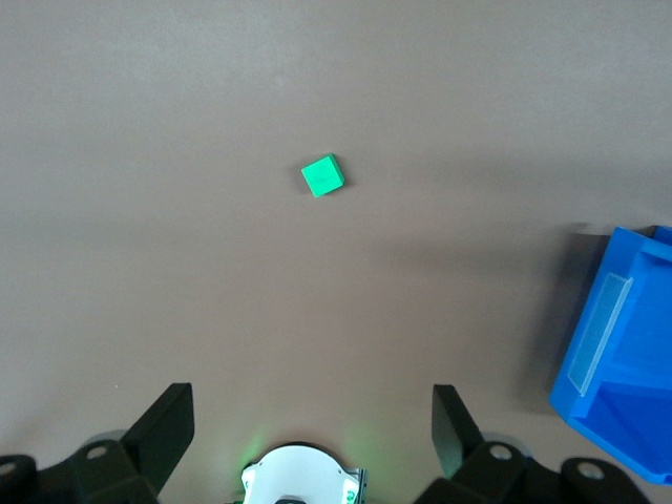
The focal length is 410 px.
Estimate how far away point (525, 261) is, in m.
0.471
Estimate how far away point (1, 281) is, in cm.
55.3
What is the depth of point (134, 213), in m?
0.501
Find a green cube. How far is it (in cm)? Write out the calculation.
Position in the image: (322, 175)
Edge pixels: (316, 160), (330, 190)
Span in the image = sqrt((330 - 316)^2 + (190 - 160)^2) = 33 px
Physical span: about 3.5 cm
Distance = focal length * physical span / span in the image = 410 * 3.5 / 33 = 43.5 cm
